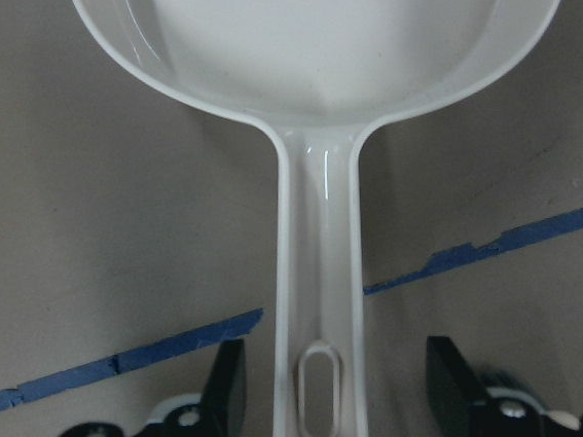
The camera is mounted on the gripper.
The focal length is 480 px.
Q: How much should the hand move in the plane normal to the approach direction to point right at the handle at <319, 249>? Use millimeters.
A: 5 left, then 35 up
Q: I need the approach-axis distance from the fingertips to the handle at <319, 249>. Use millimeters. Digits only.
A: 18
